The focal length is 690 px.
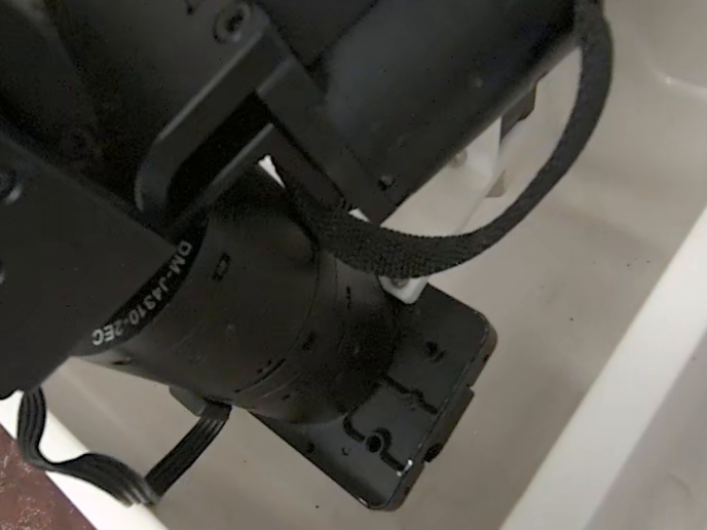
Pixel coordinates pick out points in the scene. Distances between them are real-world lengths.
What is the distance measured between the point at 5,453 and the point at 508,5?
396 millimetres

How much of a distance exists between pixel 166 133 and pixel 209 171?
0.017 m

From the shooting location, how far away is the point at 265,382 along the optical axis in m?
0.174

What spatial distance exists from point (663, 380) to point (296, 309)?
0.265ft

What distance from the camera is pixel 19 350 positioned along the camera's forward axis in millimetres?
101

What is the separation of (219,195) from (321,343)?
0.212 feet

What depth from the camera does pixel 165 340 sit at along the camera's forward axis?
0.137 metres

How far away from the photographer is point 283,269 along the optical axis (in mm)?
159

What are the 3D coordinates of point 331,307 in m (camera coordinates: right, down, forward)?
(-0.007, 0.011, 0.182)

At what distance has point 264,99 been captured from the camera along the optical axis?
11.7 cm

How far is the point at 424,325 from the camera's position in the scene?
223 millimetres

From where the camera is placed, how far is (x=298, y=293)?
0.166 metres

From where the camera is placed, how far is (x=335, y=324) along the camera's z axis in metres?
0.187

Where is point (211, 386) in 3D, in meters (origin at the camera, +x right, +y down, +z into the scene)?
(-0.035, 0.028, 0.162)

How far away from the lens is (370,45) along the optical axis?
12.7 cm

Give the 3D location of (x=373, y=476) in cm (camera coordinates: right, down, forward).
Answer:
(0.5, 6.3, 21.6)
